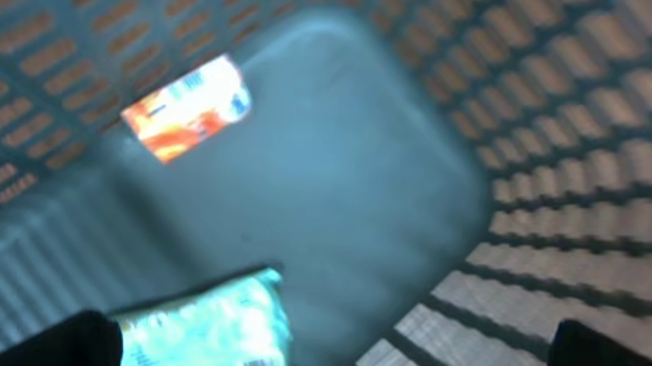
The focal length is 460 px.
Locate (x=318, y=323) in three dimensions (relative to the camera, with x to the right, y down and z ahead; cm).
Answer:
(-0.5, 10.2, 33.0)

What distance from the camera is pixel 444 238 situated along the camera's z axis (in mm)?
355

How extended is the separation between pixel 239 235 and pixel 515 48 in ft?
0.718

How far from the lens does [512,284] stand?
0.270 metres

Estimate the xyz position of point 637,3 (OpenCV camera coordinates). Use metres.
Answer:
(0.137, -0.079, 0.195)

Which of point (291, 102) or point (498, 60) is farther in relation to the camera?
point (291, 102)

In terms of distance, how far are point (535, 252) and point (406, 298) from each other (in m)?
0.103

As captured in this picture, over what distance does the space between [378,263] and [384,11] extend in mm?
188

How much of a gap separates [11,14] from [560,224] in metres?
0.304

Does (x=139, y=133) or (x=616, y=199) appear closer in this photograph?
(x=616, y=199)

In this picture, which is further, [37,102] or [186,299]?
[186,299]

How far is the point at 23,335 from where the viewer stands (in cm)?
29.8

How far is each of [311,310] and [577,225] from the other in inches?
7.27

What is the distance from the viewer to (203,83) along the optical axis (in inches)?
11.34

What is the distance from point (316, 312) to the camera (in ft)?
1.086

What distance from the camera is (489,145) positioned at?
0.336 m

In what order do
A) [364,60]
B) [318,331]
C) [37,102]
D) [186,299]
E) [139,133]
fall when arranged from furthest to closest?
1. [364,60]
2. [318,331]
3. [186,299]
4. [139,133]
5. [37,102]

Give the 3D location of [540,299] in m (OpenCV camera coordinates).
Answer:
(0.115, 0.063, 0.241)

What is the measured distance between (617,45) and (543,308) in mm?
135

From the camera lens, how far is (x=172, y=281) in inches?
12.51

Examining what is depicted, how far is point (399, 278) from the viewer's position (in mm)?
345

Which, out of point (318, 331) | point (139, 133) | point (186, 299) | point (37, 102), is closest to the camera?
point (37, 102)

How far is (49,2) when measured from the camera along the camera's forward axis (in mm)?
188
